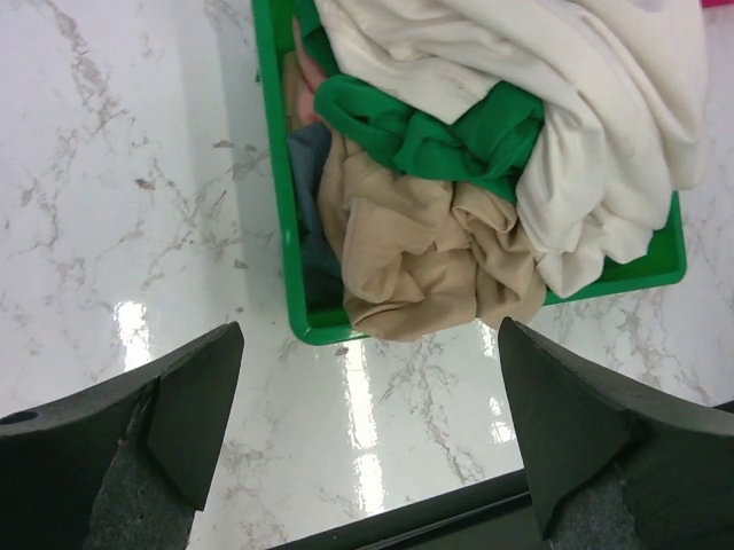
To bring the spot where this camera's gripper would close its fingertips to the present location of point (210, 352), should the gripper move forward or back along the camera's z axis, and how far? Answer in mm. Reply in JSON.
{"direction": "back", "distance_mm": 29}

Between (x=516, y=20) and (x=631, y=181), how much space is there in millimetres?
136

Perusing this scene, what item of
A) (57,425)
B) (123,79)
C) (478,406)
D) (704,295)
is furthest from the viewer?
(704,295)

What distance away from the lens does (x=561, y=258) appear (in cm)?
32.4

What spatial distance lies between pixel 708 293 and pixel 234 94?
54.6 centimetres

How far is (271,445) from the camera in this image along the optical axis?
341 mm

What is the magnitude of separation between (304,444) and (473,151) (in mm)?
248

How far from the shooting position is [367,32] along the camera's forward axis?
278 millimetres

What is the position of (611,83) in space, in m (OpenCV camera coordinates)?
(0.134, -0.109, 0.250)

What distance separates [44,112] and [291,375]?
24.9 centimetres

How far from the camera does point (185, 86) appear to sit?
12.95 inches

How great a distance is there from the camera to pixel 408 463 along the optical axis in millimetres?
379

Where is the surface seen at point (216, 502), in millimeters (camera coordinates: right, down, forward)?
(-115, 165, 326)

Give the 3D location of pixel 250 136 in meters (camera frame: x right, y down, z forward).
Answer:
(-0.094, -0.108, 0.344)

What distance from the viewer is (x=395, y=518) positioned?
37.4cm

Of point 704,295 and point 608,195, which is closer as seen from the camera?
point 608,195

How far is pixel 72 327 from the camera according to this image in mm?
299

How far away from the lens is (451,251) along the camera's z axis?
1.038 feet

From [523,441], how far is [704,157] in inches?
11.47

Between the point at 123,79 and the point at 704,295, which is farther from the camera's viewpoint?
the point at 704,295

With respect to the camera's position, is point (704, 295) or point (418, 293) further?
point (704, 295)

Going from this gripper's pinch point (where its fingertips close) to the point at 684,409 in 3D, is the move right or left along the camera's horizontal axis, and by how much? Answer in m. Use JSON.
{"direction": "right", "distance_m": 0.056}

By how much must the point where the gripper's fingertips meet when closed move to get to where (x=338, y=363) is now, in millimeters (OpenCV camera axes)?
(-26, 51, 212)

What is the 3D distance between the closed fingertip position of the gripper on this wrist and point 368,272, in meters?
0.13

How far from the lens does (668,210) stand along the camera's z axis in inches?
13.02

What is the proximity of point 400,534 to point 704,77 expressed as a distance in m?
0.40

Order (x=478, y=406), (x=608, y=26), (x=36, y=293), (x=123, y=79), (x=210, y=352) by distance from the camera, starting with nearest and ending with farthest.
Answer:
1. (x=210, y=352)
2. (x=608, y=26)
3. (x=36, y=293)
4. (x=123, y=79)
5. (x=478, y=406)
